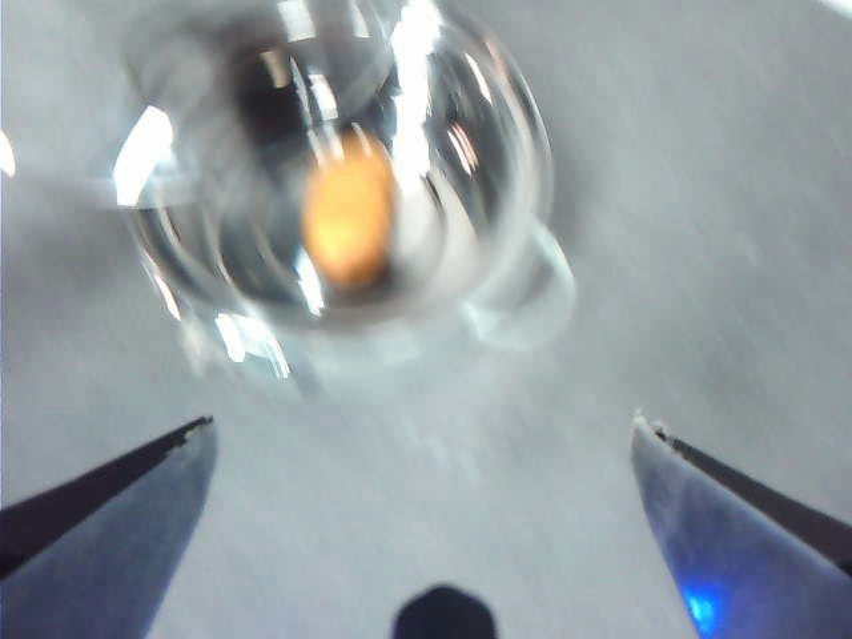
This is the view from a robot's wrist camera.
left or right of the gripper, the potato? Tell me briefly.
Should be left.

How far forward of the tool tip is the pot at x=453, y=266, along the tool axis? (in cm) Tell me briefly.
About 30.1 centimeters.

Do I correct left or right to get aligned with the pot? Tell me briefly.
Should be right.

What's the remaining forward stroke to the potato? (in cm) Tell me briefly.
Approximately 26.5 centimeters.

